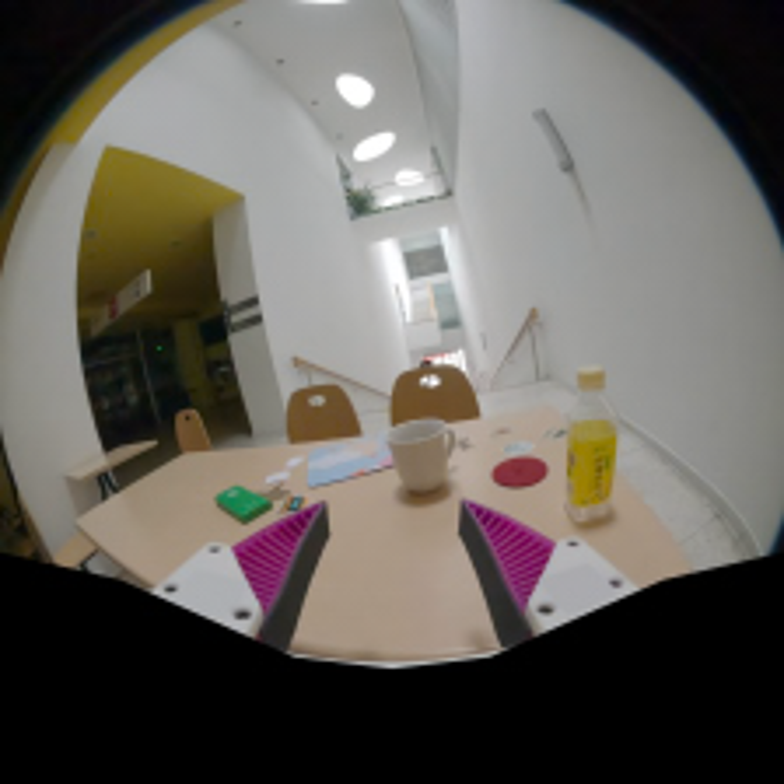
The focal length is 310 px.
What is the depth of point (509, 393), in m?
4.036
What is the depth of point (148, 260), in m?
3.343
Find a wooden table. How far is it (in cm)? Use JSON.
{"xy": [386, 561], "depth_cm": 30.8}
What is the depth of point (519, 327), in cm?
429.1
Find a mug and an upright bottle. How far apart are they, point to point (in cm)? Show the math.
Mug: pixel (421, 456), depth ≈ 41.9 cm
Upright bottle: pixel (593, 456), depth ≈ 26.1 cm
Gap in the image plane ≈ 16.8 cm
Depth gap = 41.9 − 26.1 = 15.8 cm
Distance = √(gap in the image plane² + depth gap²) = √(16.8² + 15.8²) = 23.1 cm
